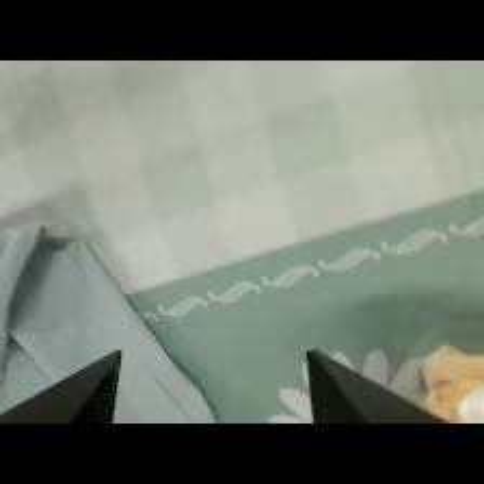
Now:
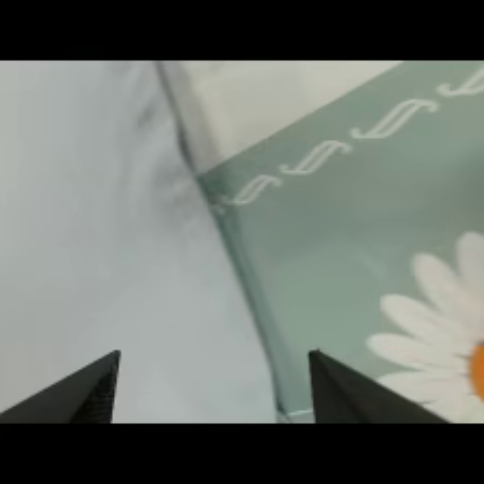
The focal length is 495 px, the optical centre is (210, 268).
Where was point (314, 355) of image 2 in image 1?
on the gripper
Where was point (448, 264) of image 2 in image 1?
hidden
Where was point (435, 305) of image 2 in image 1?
hidden
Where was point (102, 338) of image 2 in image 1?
hidden
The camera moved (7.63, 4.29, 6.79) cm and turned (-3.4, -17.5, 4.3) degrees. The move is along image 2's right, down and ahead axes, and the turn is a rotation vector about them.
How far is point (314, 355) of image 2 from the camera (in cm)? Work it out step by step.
Same point in image 1: it moves with the camera, so can't triangulate
Estimated depth ≈ 19.2 cm
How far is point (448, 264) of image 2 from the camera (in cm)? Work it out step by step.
Same point in image 1: hidden, so can't triangulate
Estimated depth ≈ 20.6 cm
